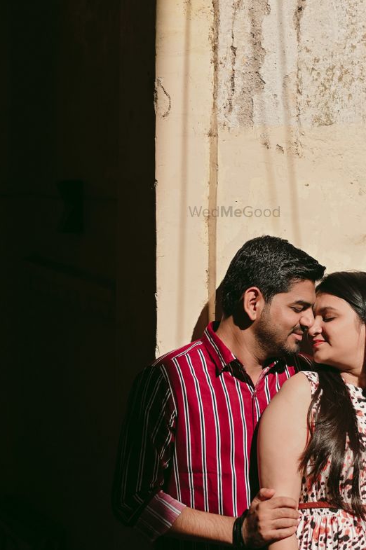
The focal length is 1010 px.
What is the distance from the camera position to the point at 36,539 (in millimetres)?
4920

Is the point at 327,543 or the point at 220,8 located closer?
the point at 327,543

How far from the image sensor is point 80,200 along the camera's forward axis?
4658mm

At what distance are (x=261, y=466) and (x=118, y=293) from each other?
4.34 ft

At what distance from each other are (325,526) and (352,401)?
34 cm

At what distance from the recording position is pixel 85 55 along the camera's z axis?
462 cm

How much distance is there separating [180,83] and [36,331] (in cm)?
233

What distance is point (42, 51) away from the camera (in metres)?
5.28

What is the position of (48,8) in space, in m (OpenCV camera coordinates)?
(-0.69, -1.38, 5.16)

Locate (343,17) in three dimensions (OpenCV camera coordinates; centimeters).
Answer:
(58, -93, 357)

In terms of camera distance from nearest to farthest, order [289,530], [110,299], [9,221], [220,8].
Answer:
1. [289,530]
2. [220,8]
3. [110,299]
4. [9,221]

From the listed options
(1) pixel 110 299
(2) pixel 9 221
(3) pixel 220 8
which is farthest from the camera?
(2) pixel 9 221

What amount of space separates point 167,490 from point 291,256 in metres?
0.76

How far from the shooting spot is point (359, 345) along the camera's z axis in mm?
2854

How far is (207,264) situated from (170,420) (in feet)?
2.67

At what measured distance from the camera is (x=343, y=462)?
2702 mm

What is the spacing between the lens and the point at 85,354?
4.63 m

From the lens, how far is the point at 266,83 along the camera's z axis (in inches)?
138

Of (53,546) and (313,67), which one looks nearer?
(313,67)

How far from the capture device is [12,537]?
503 centimetres

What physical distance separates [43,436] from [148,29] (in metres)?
2.56

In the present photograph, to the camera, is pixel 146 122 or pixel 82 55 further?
pixel 82 55

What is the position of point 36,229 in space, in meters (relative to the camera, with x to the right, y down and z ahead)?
(-0.78, -0.24, 5.41)
